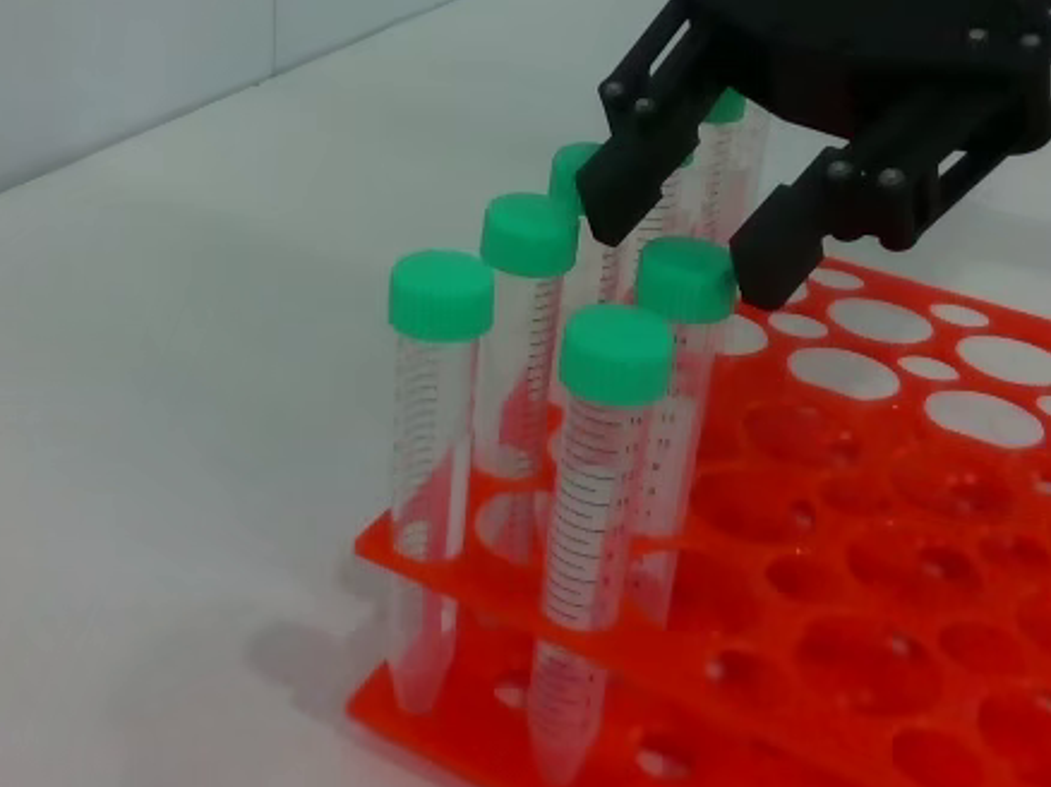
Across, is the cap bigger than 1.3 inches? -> nope
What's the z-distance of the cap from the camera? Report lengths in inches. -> 11.8
